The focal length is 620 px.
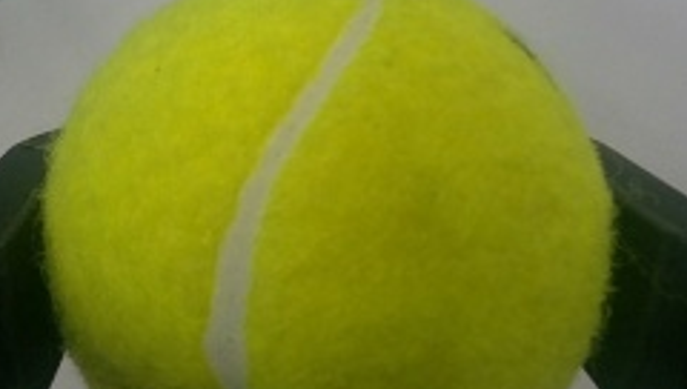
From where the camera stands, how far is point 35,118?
0.222 m

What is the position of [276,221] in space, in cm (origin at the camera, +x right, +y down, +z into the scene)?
(-0.6, 0.2, 5.4)

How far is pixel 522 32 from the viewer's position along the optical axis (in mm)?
215

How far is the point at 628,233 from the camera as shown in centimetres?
8.4

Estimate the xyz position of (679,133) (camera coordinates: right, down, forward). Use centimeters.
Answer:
(9.7, -1.8, 19.5)

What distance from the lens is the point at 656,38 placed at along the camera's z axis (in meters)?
0.209

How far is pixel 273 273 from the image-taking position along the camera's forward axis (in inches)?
2.15

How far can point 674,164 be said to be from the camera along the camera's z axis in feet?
0.627

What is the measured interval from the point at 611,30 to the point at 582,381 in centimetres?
11.3

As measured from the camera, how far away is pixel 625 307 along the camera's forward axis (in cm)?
8.4

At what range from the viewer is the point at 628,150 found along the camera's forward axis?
0.194 meters

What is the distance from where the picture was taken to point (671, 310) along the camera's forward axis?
0.259 ft

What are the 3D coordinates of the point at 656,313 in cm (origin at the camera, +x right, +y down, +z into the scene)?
(3.6, 1.4, 7.9)
